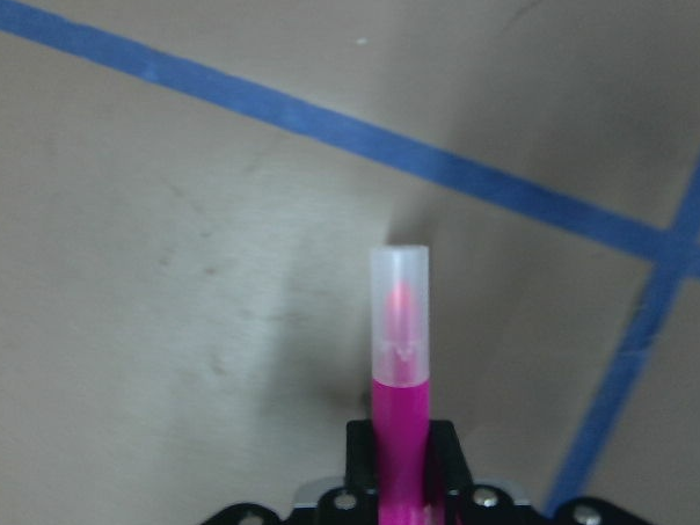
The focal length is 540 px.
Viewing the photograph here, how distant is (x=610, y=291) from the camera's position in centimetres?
16.5

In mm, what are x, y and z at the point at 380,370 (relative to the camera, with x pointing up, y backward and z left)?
(-28, -141, -8)

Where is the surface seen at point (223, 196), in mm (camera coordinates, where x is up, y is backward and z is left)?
(21, -168, 39)

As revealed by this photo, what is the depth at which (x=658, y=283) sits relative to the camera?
164 millimetres

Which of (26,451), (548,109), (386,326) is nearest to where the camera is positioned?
(386,326)

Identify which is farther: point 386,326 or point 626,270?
point 626,270

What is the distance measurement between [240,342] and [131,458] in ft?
0.18

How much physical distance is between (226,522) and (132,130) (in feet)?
0.39

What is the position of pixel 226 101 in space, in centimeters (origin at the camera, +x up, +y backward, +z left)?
(4.9, -16.4, 3.8)

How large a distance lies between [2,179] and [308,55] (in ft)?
0.34

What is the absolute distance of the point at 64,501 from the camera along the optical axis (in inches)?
7.14

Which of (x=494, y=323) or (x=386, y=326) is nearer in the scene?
(x=386, y=326)

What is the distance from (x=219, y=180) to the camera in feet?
0.55

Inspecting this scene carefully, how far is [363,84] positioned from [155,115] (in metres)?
0.06

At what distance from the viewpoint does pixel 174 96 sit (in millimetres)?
165

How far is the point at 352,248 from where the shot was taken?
168mm

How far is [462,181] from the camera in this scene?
0.537ft

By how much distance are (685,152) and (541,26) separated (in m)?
0.06

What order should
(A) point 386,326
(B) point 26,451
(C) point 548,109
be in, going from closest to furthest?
(A) point 386,326
(C) point 548,109
(B) point 26,451

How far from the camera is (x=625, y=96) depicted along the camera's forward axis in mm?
159

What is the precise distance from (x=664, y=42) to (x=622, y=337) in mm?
89

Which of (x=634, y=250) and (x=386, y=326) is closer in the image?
(x=386, y=326)

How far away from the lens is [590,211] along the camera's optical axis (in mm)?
163
